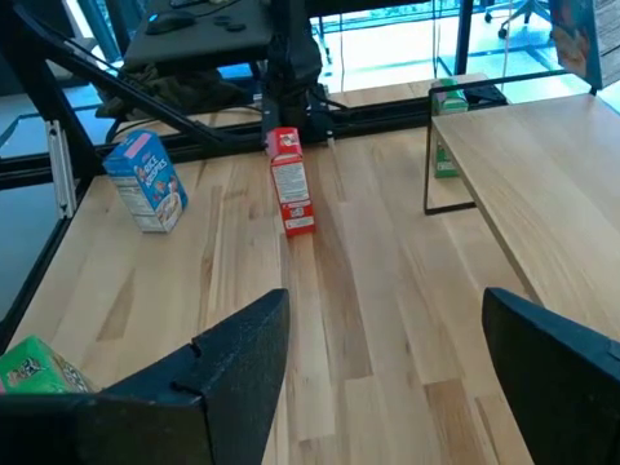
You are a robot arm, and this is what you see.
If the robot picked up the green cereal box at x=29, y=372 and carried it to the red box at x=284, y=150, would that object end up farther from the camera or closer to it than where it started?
Farther.

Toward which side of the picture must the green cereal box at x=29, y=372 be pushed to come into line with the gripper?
Right.

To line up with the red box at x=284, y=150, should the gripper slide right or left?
Left.

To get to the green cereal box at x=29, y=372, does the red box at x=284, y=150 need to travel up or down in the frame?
Down.

